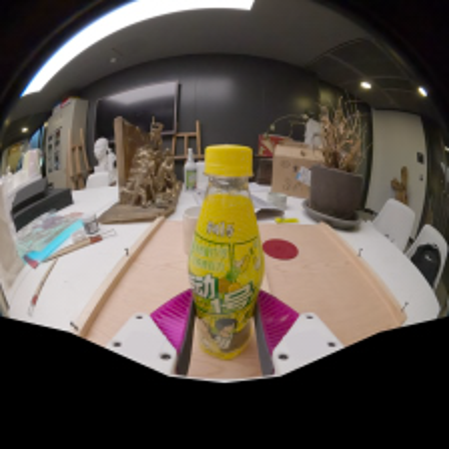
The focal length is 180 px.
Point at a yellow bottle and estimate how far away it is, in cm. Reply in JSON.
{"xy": [227, 255], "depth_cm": 10.7}
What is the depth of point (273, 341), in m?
0.078
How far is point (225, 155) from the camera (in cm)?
9.4
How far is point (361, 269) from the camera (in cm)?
31.3
